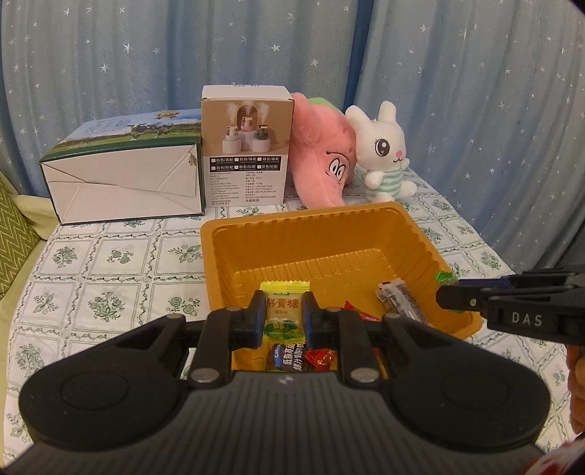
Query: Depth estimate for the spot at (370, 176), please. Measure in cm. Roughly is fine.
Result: 44 cm
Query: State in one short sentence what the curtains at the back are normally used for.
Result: They are used to cover a window and block light or give privacy.
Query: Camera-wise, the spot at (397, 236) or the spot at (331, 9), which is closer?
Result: The spot at (397, 236)
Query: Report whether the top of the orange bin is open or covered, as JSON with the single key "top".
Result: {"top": "open"}
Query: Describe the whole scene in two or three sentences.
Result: A black gripper reaches over an orange bin holding a few small packaged items, on a table with a white cloth patterned with green leaves. Behind the bin are two boxes, a pink plush toy and a white plush toy with a striped body. Blue-grey curtains with small stars hang in the background.
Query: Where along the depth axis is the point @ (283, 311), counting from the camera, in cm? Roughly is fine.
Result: 15 cm
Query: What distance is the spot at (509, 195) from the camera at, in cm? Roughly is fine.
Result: 78 cm
